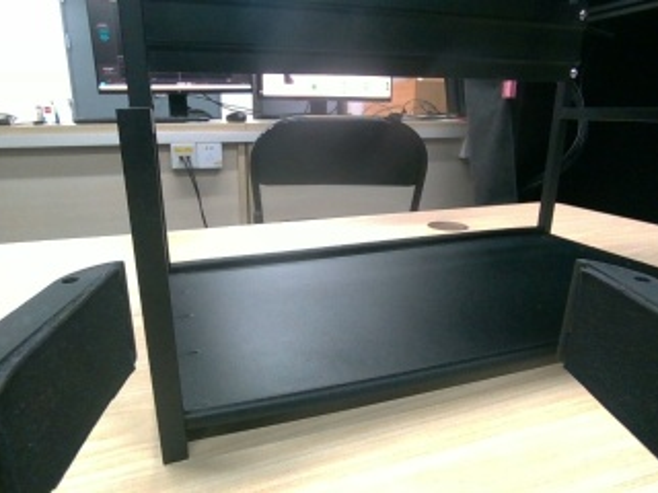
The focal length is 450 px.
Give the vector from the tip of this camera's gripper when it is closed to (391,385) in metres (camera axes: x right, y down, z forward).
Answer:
(0.025, 0.054, 0.086)

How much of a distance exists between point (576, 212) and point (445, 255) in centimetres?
30.1

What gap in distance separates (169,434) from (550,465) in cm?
14.0

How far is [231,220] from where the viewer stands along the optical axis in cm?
163.7

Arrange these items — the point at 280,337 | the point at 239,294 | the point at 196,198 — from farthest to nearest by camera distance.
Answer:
the point at 196,198
the point at 239,294
the point at 280,337

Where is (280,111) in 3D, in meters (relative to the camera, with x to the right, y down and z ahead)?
(-0.218, -0.598, 1.979)

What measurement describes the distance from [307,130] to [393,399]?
2.939 ft

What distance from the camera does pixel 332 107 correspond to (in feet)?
6.703

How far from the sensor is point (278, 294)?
0.298m

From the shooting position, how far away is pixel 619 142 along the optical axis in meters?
1.387

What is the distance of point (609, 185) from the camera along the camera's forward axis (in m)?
1.446

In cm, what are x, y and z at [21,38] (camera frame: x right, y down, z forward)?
(-207.6, -141.0, 287.6)

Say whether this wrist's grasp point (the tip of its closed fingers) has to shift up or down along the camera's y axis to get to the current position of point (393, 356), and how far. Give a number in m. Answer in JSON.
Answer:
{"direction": "down", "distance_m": 0.047}

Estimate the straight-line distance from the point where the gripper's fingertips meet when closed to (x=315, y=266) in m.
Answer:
0.241

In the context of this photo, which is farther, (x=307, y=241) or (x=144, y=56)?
(x=307, y=241)

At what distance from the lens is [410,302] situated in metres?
0.287

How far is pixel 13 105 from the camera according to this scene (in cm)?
295.2

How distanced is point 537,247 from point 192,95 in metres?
1.883

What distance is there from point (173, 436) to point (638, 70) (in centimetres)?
156.3

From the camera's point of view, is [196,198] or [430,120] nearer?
[196,198]

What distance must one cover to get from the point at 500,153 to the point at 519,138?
77mm

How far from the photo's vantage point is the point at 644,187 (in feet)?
4.414

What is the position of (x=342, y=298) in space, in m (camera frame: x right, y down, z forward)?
(0.008, 0.034, 0.294)

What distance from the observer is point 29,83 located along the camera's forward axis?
2951 millimetres

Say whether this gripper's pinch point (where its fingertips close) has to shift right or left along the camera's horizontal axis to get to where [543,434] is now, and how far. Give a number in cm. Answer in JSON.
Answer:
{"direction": "right", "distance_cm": 8.4}

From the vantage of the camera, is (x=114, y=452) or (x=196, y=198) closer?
(x=114, y=452)

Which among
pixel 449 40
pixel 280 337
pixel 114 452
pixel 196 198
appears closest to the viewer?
pixel 114 452
